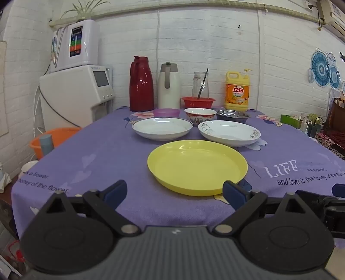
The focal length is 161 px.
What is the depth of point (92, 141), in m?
0.402
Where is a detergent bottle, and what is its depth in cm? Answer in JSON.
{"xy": [237, 91], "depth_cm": 83.2}
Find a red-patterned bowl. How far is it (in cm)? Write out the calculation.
Location: (200, 116)
Edge pixels: (186, 115), (213, 117)
Span in pixels = √((213 − 186)² + (117 − 115)²) = 27 px
True span ≈ 8.9 cm
Depth = focal length × true span ÷ span in pixels = 161 × 8.9 ÷ 27 = 53.1 cm
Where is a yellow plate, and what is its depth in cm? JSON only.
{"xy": [197, 166], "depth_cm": 29.3}
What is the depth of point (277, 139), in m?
0.445
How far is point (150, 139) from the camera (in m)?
0.399
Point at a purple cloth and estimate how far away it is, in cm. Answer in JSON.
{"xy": [103, 155], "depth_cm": 32.8}
